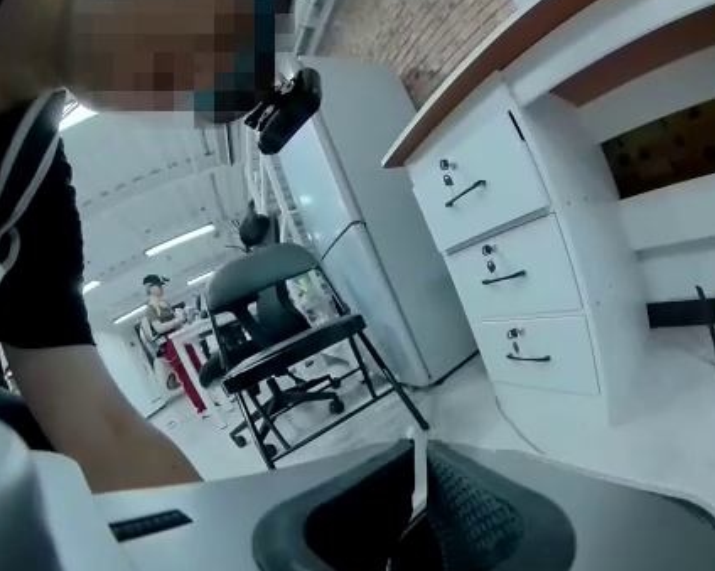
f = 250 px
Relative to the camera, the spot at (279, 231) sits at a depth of 1283 mm.
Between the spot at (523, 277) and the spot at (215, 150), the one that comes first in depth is the spot at (523, 277).
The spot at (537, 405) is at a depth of 469 mm.
